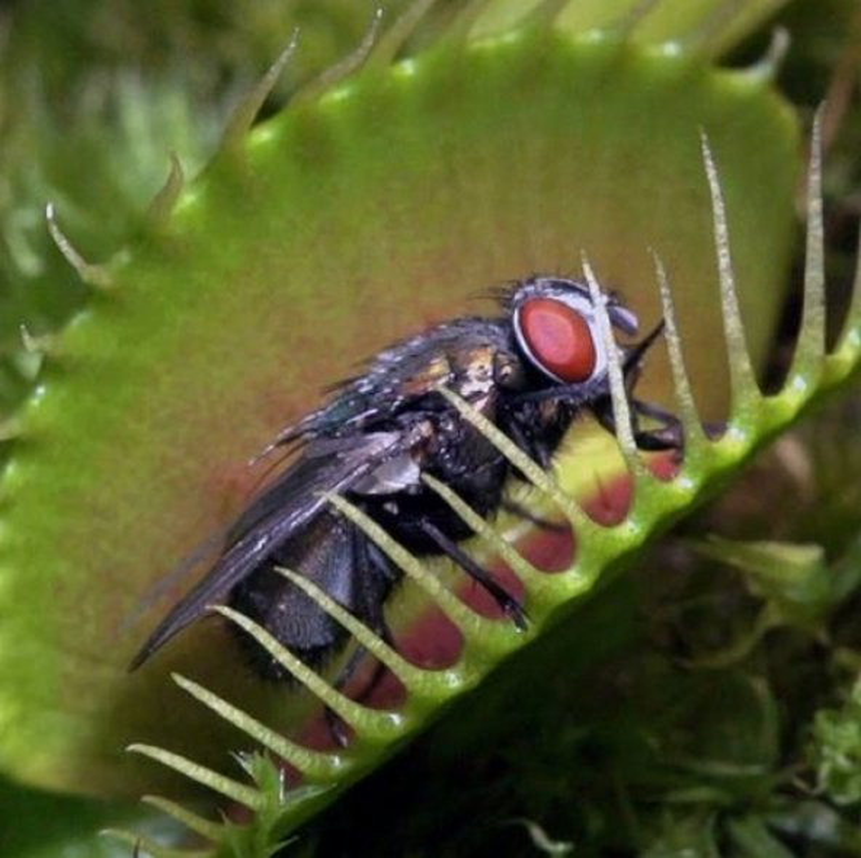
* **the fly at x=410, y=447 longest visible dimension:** 1.1 cm
